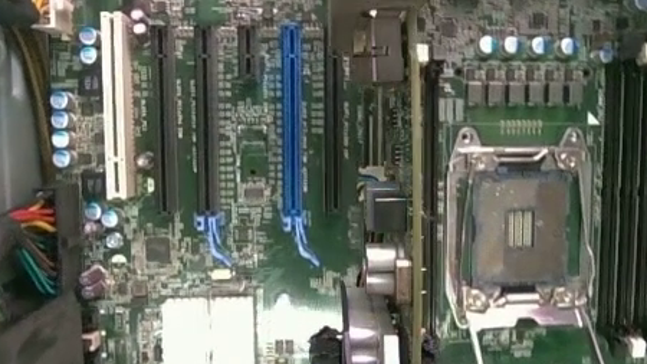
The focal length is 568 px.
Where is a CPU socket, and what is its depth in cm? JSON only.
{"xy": [515, 224], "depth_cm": 28.9}
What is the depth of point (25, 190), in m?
0.255
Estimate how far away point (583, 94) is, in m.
0.287
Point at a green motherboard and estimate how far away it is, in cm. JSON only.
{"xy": [242, 259], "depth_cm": 28.1}
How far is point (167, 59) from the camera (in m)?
0.264
